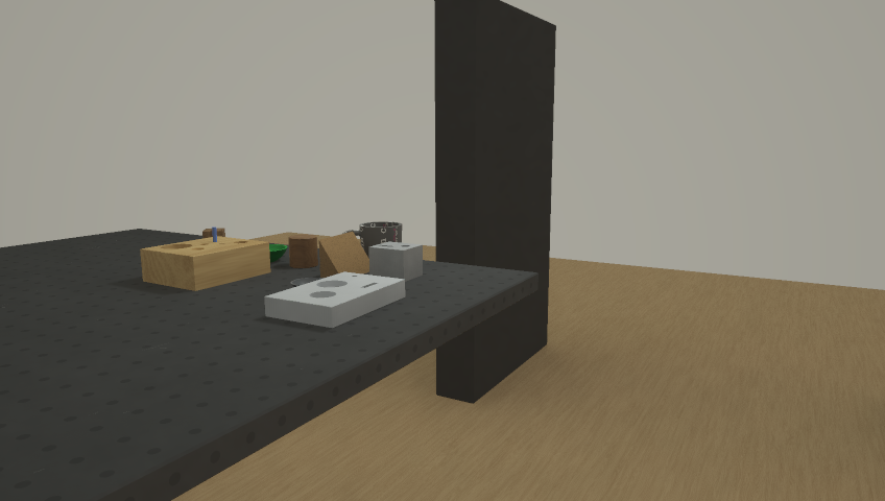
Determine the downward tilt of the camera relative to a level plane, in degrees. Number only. 10
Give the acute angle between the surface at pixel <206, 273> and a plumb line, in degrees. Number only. 0
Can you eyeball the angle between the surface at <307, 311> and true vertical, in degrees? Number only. 0
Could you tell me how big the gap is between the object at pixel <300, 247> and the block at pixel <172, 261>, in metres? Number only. 0.043
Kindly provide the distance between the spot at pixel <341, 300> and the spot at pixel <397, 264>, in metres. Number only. 0.206
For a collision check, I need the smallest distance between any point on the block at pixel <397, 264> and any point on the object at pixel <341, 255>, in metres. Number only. 0.023
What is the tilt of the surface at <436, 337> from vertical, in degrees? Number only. 0
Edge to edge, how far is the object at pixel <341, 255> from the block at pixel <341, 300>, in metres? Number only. 0.045
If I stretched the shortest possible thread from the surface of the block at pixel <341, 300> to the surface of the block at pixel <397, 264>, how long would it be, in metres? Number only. 0.073
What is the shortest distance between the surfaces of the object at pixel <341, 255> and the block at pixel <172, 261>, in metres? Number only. 0.101
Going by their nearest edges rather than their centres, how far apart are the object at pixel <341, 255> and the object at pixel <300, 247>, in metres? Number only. 0.061
